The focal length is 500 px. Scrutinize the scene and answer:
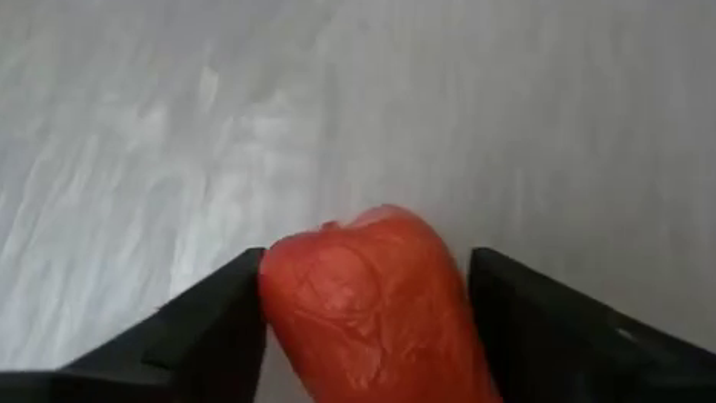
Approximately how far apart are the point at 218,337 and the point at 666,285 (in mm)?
100

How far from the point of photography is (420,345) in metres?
0.086

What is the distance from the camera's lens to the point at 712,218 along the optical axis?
0.394 ft

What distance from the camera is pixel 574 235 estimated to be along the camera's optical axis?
0.119 m

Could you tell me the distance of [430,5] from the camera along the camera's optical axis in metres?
0.134

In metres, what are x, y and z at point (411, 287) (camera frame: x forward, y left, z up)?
(0.088, -0.009, -0.015)

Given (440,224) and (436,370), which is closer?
(436,370)

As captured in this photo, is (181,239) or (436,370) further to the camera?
(181,239)

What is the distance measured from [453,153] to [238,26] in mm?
68

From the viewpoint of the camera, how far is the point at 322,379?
0.280 feet

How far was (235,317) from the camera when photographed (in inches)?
3.12

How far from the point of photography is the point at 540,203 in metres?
0.121

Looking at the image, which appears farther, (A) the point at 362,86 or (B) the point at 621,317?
(A) the point at 362,86

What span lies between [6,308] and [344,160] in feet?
0.298

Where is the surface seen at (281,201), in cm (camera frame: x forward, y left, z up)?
(12.2, 1.9, 0.0)

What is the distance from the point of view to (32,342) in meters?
0.114

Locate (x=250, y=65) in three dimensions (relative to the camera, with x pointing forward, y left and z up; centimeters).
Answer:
(13.1, 2.9, 3.7)

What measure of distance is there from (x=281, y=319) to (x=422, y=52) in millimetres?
80

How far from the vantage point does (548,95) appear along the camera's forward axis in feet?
0.420

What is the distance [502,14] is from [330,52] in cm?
4.7

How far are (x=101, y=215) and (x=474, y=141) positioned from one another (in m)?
0.095
